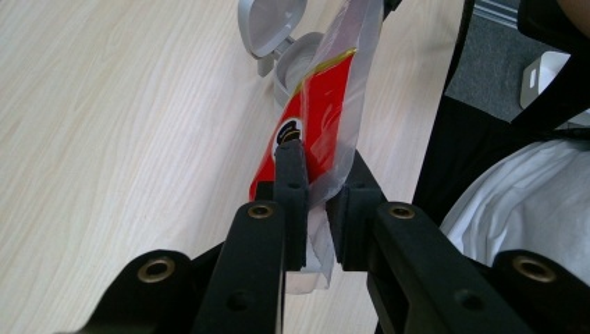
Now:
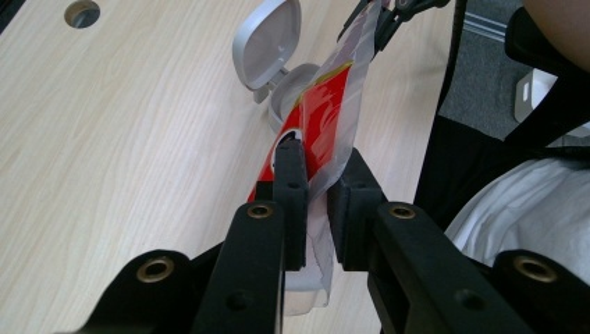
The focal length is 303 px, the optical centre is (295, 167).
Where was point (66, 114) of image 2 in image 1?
[66, 86]
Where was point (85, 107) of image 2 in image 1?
[86, 79]
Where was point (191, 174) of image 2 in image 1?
[193, 148]
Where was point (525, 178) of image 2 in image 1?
[531, 159]
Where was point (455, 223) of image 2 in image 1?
[459, 203]
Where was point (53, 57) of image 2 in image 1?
[52, 27]
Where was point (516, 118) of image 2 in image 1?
[521, 105]
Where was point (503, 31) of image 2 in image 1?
[511, 15]
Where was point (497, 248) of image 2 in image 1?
[501, 227]
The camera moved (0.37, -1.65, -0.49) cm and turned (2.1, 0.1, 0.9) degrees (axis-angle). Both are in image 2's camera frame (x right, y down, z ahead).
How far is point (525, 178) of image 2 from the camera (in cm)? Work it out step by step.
In image 1: (531, 159)
Lens distortion: small
With the camera's turn undone = (531, 159) rotated by (-2.1, -0.1, -0.9) degrees = (530, 166)
Shift in y = 166 - 178 = -12 px
Pixels from centre = 166 - 167 = -1 px
Depth = (focal length * move down - pixels from centre * move ahead) / shift = (303 * (-1.65) - (-1) * (-0.49)) / (-12) = (-499.95 - 0.49) / (-12) = -500.44 / (-12) = 41.7 cm
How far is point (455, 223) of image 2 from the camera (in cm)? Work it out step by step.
In image 1: (459, 203)
Lens distortion: small
With the camera's turn undone = (459, 203) rotated by (-2.1, -0.1, -0.9) degrees = (460, 212)
Shift in y = 212 - 223 = -11 px
Pixels from centre = 212 - 167 = 45 px
Depth = (focal length * move down - pixels from centre * move ahead) / shift = (303 * (-1.65) - 45 * (-0.49)) / (-11) = (-499.95 - (-22.05)) / (-11) = -477.9 / (-11) = 43.4 cm
